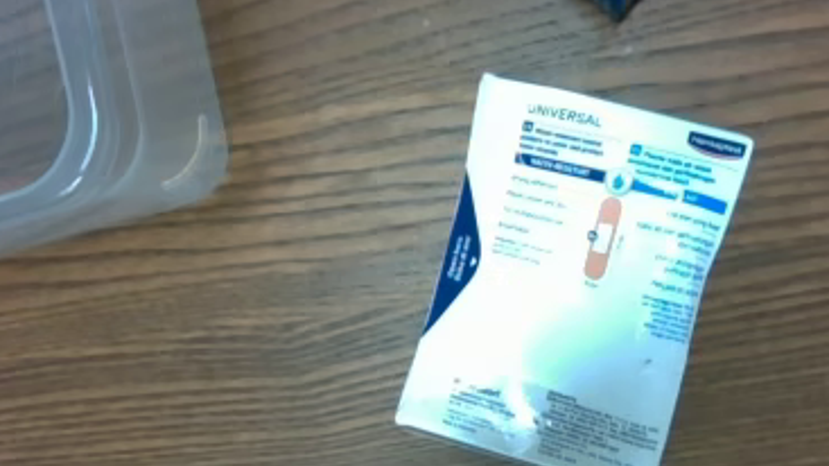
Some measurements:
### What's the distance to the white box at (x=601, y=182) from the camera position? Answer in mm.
209 mm

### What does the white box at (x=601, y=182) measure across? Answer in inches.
2.9 in

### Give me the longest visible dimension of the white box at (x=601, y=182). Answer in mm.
106 mm

